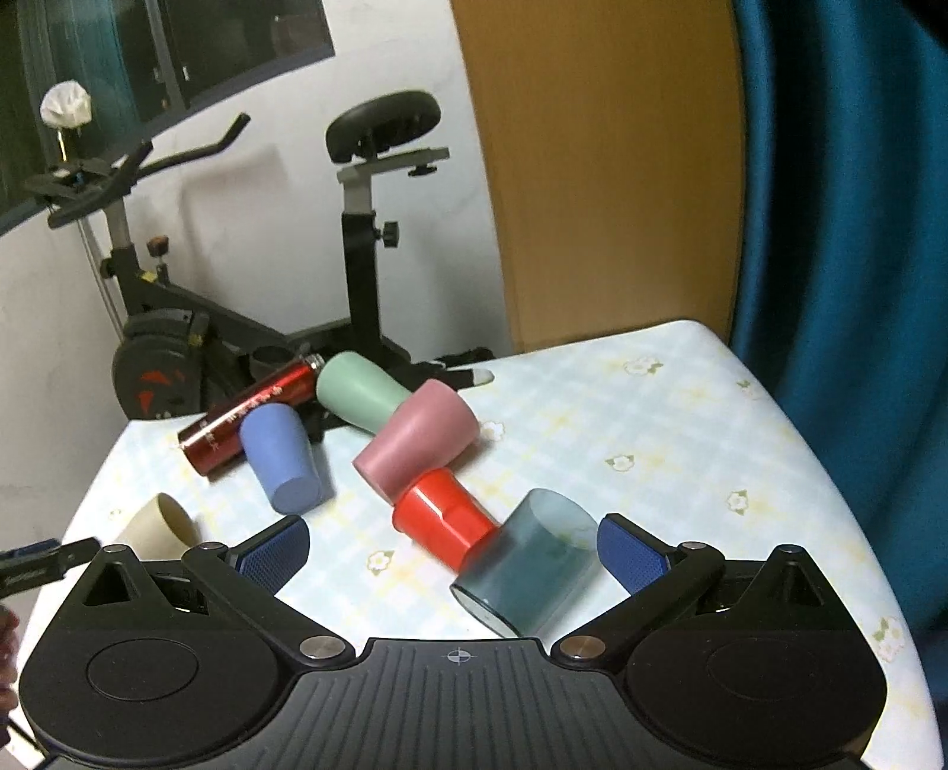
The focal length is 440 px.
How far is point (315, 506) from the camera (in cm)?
40.1
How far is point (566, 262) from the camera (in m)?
0.472
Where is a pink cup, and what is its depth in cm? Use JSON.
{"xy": [432, 426], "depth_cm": 37.0}
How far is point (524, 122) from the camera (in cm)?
35.8
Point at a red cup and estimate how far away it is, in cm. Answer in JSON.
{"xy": [436, 512], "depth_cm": 30.8}
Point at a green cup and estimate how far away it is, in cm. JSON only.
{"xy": [354, 388], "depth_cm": 43.5}
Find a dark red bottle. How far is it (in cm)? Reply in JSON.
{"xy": [208, 442], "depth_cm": 43.4}
